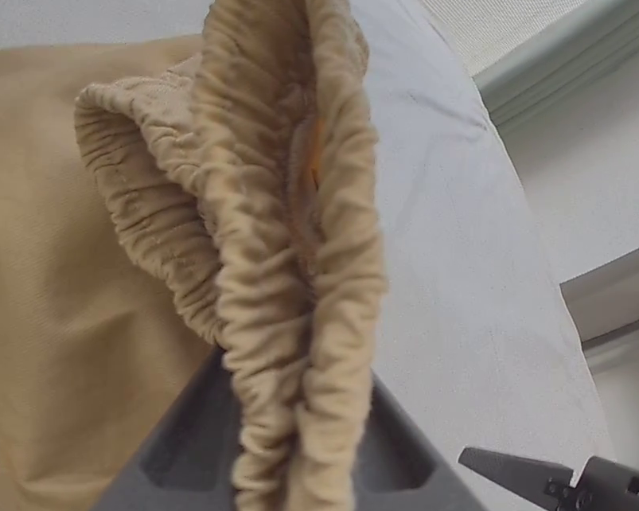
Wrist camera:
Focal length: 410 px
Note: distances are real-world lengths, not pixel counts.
The spot at (578, 376) and the spot at (547, 59) sit about 1260 mm from each other.
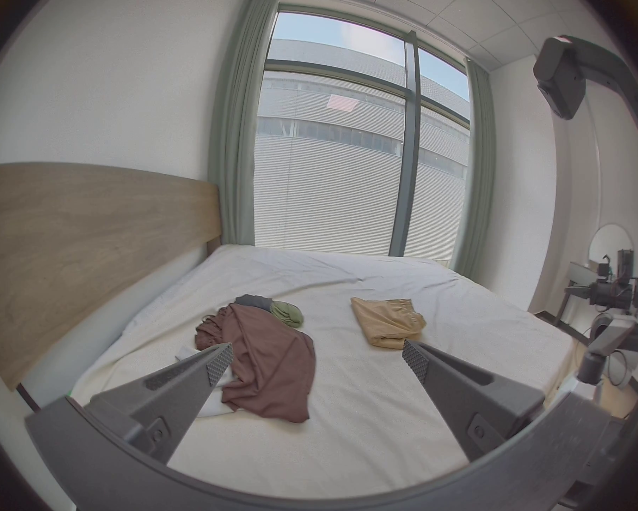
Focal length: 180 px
The spot at (232, 246) and the spot at (304, 237) sit about 611 mm from each other.
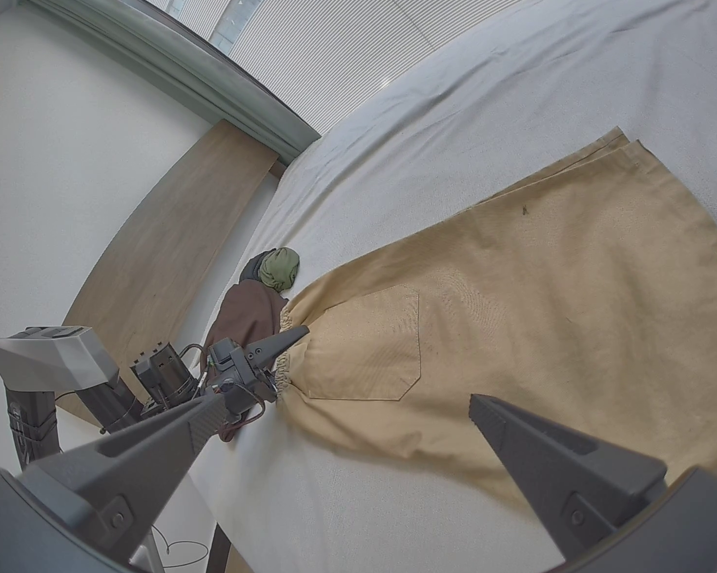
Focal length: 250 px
The spot at (444, 464) and the spot at (409, 274) sit about 183 mm from each other.
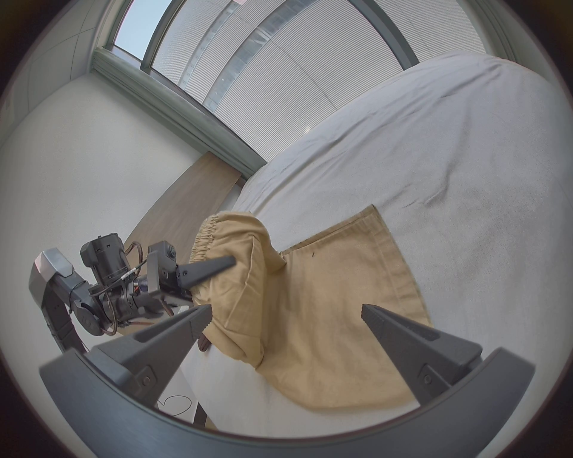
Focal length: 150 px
The spot at (377, 294) and the spot at (187, 145) sit about 1704 mm from each other.
